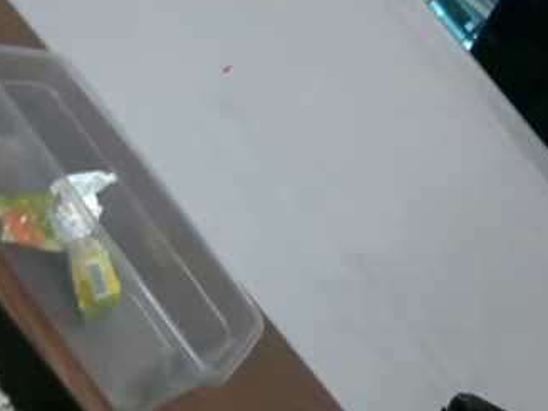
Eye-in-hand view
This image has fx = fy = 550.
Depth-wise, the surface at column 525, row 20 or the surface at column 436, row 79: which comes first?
surface at column 436, row 79
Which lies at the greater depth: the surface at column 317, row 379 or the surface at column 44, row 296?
surface at column 317, row 379
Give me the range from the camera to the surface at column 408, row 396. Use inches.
28.5
